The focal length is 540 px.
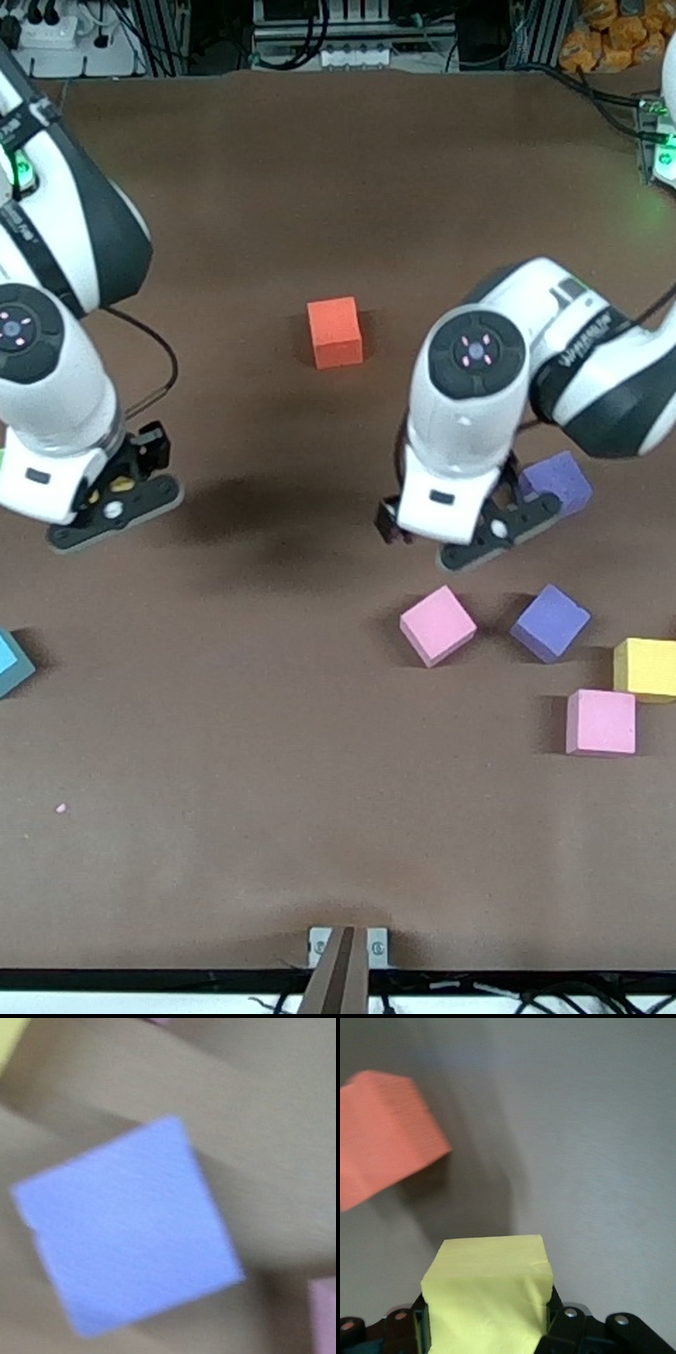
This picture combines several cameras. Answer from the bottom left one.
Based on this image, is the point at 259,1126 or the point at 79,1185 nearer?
the point at 79,1185

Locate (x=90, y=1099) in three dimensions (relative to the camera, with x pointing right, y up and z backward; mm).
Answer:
(-34, 37, -239)

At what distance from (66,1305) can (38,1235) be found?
26 mm

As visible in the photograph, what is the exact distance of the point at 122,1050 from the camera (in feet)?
0.784

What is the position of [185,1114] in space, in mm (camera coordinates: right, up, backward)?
(6, 30, -241)

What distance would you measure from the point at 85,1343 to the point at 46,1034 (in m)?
0.139

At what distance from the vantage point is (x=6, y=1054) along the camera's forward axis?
0.230 m

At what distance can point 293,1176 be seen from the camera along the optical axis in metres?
0.245

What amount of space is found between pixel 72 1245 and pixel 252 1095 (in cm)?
10.7

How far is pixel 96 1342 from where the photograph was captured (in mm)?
243

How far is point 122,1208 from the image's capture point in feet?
0.592

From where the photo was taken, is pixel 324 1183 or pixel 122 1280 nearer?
pixel 122 1280

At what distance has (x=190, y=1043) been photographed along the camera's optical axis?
24.0cm

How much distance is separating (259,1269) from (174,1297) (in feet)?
0.241

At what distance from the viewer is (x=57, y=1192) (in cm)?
17.9

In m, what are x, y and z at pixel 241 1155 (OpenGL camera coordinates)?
(0.030, 0.012, -0.243)

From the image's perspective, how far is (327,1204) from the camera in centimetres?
24.6

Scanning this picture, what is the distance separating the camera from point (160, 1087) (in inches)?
9.46

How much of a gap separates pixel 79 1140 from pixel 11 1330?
0.093 meters

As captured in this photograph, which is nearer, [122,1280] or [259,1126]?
[122,1280]
